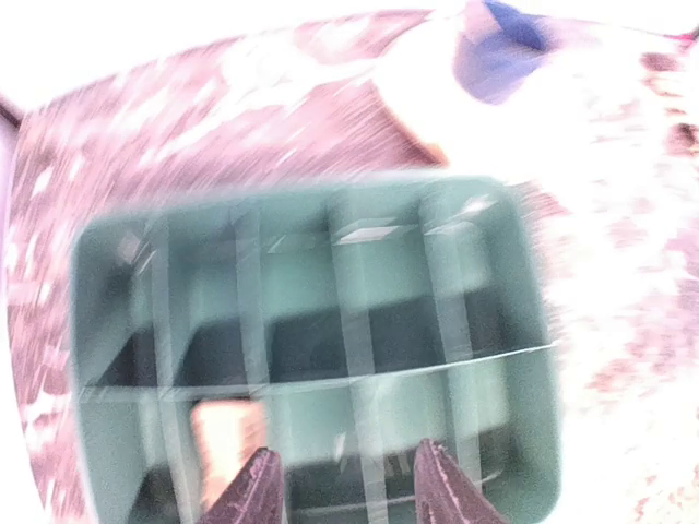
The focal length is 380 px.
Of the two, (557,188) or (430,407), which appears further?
(557,188)

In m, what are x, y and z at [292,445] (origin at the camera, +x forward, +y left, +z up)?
(0.258, 0.036, -0.137)

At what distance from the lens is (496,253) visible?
0.875 feet

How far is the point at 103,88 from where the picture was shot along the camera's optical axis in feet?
1.130

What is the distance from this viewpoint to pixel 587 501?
0.248 metres

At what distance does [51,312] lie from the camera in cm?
27.8

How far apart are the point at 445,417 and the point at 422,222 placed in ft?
0.508

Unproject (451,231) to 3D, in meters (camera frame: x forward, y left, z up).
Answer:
(0.299, -0.091, 0.026)

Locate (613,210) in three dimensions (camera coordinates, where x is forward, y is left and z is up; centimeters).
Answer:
(32.3, -28.9, 5.7)

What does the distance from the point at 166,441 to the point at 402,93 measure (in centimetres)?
36.6

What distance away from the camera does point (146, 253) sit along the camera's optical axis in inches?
10.73

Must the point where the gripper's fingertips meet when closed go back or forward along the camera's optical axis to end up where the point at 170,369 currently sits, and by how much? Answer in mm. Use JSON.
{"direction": "forward", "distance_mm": 122}

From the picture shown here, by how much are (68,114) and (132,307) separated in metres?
0.264

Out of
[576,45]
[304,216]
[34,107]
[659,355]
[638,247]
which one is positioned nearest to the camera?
[304,216]

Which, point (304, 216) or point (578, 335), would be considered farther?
point (578, 335)

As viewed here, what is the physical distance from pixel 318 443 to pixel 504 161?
29.1 centimetres

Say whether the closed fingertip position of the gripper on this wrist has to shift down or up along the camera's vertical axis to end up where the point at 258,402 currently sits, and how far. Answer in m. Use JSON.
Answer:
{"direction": "down", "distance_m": 0.040}

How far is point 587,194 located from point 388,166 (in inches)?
8.38

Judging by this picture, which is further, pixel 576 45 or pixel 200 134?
pixel 576 45

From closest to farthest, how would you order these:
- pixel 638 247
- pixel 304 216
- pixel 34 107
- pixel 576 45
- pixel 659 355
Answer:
1. pixel 304 216
2. pixel 659 355
3. pixel 638 247
4. pixel 34 107
5. pixel 576 45

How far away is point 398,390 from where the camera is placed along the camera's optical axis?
0.272 m

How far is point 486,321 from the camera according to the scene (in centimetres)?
28.2

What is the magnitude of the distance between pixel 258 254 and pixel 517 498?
27.2 centimetres

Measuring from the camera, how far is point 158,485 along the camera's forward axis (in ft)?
0.794

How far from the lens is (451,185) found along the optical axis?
237 mm

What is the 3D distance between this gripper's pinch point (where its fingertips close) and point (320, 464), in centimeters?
19.4

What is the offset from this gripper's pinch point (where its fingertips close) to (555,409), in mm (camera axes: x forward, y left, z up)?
(109, -134, -41)
